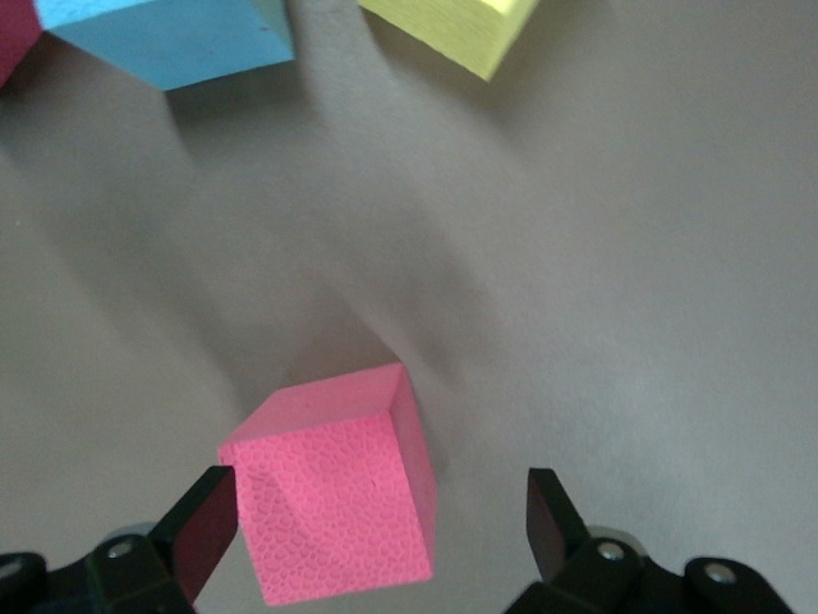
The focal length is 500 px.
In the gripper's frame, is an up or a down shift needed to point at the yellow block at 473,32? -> up
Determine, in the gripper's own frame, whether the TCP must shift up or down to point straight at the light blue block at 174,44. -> up
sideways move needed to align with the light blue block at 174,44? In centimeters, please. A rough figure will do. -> left by 7
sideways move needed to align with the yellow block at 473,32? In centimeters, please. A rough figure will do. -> right by 3
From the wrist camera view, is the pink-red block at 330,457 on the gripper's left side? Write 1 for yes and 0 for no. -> 1
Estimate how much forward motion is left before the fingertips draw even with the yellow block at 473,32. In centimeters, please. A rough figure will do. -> 1
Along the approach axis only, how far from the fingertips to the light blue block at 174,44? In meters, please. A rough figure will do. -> 0.02
